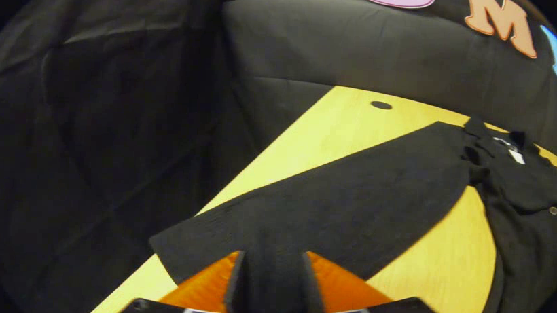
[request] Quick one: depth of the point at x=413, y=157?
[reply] Approx. 23.7 centimetres.
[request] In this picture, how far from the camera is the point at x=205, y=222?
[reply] Approx. 15.6 centimetres.
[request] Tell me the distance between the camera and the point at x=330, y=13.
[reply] Approx. 48.2 centimetres.
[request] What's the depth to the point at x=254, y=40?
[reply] Approx. 60.5 centimetres.
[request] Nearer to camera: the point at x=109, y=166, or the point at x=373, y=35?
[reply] The point at x=109, y=166.
